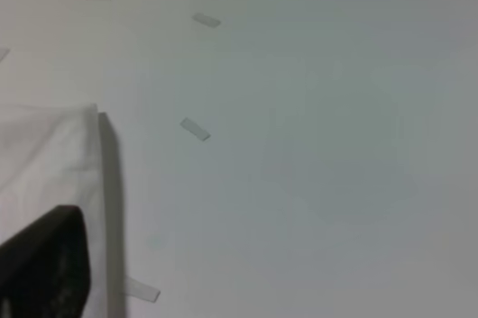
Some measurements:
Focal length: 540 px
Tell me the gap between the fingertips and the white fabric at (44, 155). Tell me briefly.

Around 13.0 in to the white fabric.

